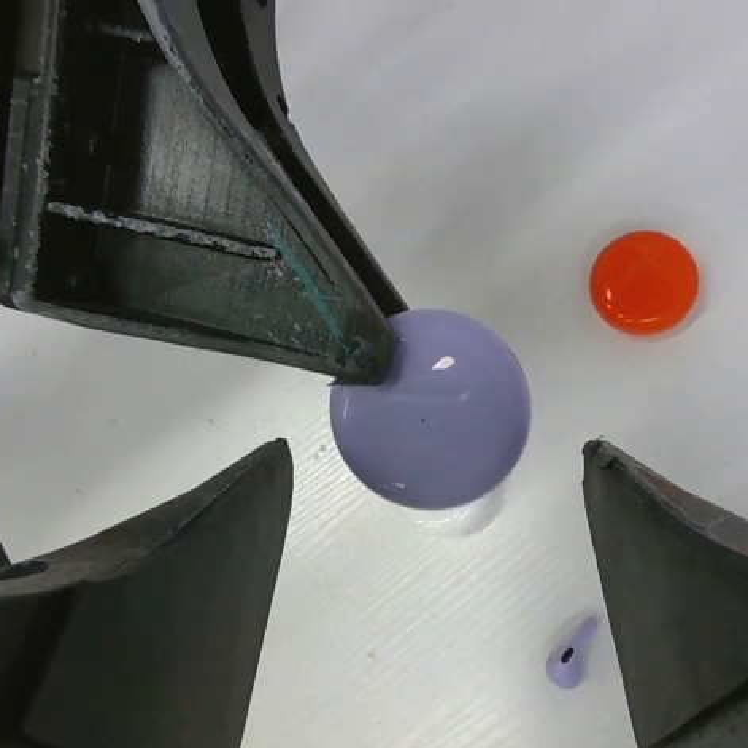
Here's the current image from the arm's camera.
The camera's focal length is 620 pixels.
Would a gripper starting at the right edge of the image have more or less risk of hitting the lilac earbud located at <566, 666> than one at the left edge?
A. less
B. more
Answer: B
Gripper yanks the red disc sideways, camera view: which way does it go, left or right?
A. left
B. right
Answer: A
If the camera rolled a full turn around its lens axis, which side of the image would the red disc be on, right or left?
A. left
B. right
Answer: B
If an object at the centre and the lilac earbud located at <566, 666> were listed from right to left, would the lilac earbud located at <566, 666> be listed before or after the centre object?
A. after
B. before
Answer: B
